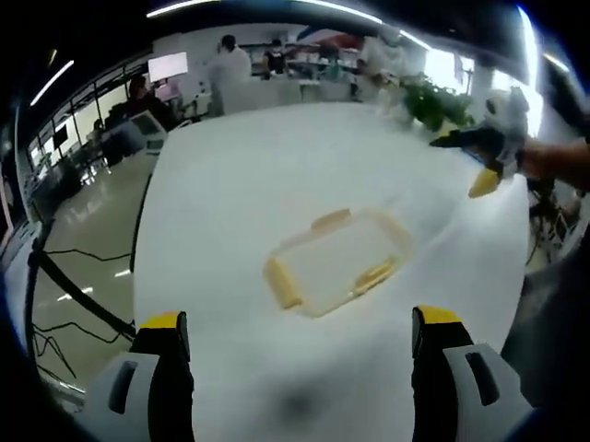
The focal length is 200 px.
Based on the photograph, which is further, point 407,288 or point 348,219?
point 348,219

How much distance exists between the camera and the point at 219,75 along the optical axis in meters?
1.60

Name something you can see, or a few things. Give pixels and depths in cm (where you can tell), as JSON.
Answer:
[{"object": "white table", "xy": [240, 185], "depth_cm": 35.5}, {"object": "green plant", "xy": [433, 100], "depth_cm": 54.3}, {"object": "clear plastic container", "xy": [340, 261]}]

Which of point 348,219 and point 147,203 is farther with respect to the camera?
point 147,203

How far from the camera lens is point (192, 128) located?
0.71 metres

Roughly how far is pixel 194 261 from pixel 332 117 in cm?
76.8

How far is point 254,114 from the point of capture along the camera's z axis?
0.79m

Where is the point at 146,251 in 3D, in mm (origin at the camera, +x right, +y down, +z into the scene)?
(-245, 48, 236)

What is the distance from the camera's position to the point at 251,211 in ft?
1.00

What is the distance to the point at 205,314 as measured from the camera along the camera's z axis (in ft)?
0.60

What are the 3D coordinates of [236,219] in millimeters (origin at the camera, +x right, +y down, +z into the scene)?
(-98, -3, 291)

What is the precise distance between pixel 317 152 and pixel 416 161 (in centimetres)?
28.6

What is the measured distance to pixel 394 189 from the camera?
35.7 cm

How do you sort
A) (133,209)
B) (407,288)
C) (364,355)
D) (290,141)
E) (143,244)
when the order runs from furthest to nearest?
(133,209)
(290,141)
(143,244)
(407,288)
(364,355)

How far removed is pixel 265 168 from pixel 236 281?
0.26 meters

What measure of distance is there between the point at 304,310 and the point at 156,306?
187mm

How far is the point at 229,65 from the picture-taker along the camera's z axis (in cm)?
152.6

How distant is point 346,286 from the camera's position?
0.21 m
